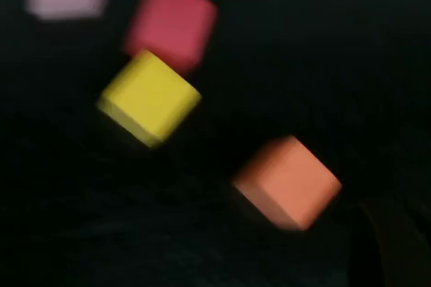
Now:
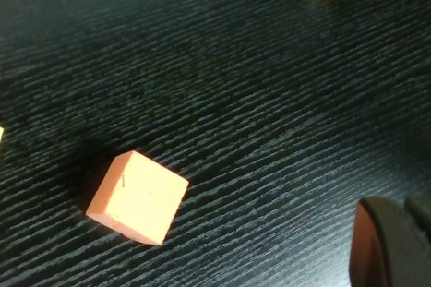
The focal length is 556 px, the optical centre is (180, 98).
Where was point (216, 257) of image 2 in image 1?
on the gripper
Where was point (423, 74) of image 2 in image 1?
out of view
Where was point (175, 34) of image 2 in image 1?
[352, 55]
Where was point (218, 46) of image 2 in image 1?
[388, 76]
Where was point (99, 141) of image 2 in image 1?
[262, 130]
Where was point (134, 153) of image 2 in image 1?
[297, 147]
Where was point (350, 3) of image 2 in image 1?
out of view
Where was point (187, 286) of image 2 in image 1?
on the gripper
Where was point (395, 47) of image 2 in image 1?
out of view
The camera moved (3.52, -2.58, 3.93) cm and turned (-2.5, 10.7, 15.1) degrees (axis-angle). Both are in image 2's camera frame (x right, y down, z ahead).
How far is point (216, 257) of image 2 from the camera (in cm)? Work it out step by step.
Match in image 1: it moves with the camera, so can't triangulate
Depth by eye ≈ 8.6 cm
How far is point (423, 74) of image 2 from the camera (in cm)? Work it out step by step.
Match in image 1: out of view, so can't triangulate
Depth by eye ≈ 43.4 cm
